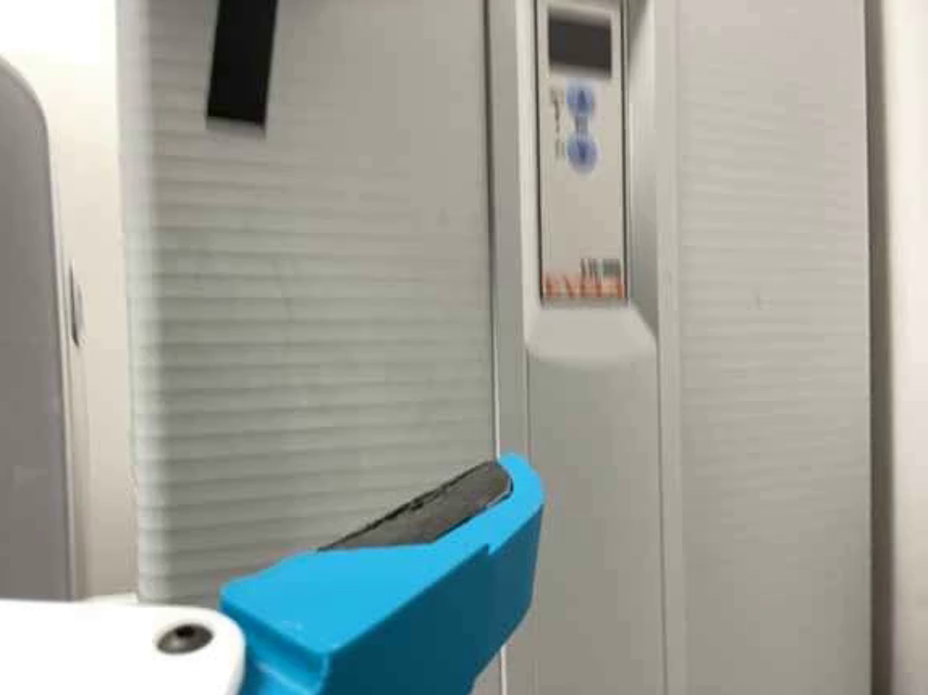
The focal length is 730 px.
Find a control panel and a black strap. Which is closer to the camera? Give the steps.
Control panel: pixel (584, 162), depth ≈ 27.4 cm
Black strap: pixel (241, 67), depth ≈ 22.8 cm
Compare the depths: 22.8 < 27.4
Closer: black strap
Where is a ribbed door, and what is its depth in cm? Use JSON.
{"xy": [316, 324], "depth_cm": 23.7}
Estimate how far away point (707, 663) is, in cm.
30.0
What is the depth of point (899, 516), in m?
0.34
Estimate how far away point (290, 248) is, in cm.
23.3
